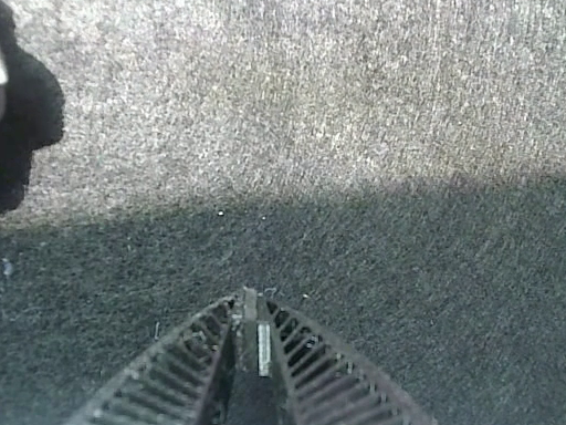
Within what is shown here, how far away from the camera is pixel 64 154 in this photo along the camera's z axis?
0.137 m

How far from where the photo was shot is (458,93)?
0.157 meters

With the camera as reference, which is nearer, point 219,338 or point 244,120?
point 219,338

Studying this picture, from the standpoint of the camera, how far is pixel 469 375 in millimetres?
157

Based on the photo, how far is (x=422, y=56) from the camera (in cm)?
15.5

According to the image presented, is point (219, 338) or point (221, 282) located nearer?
point (219, 338)

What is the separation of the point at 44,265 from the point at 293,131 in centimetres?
7.9

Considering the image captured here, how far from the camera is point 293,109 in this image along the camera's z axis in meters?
0.148

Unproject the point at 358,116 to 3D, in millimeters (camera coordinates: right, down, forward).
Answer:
(23, -29, 151)

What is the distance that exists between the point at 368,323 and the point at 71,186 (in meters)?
0.094

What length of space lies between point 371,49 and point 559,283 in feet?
0.314

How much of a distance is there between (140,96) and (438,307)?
0.354 ft

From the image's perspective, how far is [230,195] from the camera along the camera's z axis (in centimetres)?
14.4

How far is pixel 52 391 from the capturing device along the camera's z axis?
0.136m

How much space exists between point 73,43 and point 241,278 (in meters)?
0.079

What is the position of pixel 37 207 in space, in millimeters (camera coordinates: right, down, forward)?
(-67, -1, 136)

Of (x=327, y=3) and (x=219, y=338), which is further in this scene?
(x=327, y=3)

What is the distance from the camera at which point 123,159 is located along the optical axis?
5.49 inches

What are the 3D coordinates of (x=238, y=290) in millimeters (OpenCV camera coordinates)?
(-12, 22, 139)

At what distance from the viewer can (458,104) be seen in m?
0.157

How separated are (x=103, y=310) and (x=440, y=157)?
109 mm
